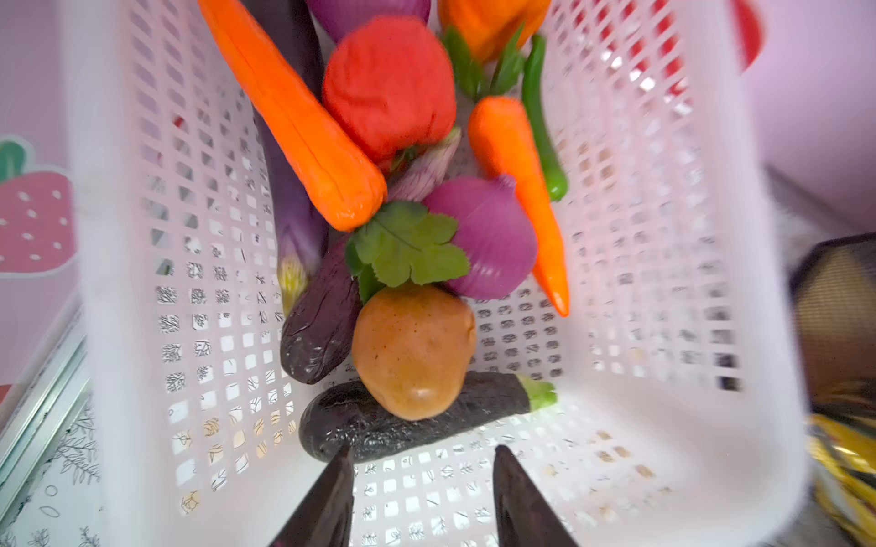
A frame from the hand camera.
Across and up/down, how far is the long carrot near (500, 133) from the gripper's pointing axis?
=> 4.9 cm right / 8.2 cm up
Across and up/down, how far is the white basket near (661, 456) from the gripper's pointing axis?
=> 11.9 cm right / 5.0 cm down
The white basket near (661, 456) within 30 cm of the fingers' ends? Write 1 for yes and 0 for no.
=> 1
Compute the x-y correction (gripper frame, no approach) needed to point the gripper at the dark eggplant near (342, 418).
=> 4.2 cm left / 4.4 cm down
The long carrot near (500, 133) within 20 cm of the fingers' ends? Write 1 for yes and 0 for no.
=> 1
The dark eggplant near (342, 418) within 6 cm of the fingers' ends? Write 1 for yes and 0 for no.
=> 0
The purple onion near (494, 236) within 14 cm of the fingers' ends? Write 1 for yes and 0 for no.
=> 1
